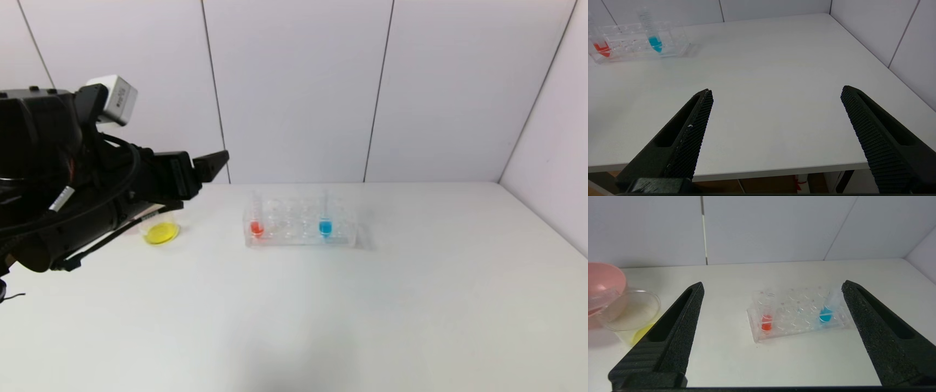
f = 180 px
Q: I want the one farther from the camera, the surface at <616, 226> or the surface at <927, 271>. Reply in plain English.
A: The surface at <927, 271> is further.
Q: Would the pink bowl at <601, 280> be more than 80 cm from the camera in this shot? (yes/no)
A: No
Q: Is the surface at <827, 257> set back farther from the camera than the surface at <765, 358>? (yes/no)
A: Yes
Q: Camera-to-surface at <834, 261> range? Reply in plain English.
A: 63.6 cm.
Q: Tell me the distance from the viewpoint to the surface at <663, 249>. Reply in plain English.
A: Close to 44.3 cm.
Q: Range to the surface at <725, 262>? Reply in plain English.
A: About 52.7 cm from the camera.
